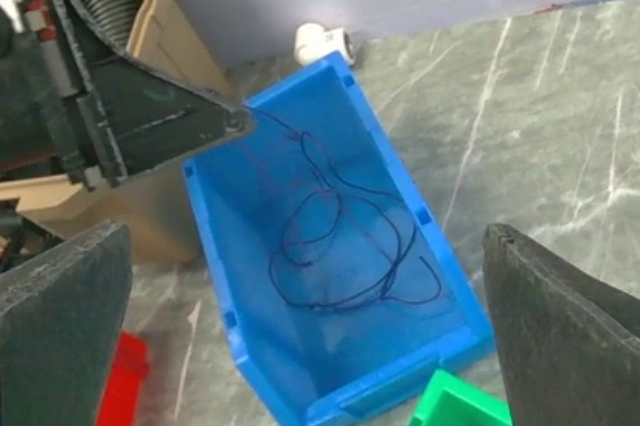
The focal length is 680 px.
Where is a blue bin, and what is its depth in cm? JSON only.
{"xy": [351, 310], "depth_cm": 53.0}
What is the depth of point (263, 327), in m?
0.47
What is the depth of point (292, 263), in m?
0.57
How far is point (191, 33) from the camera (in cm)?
62.8
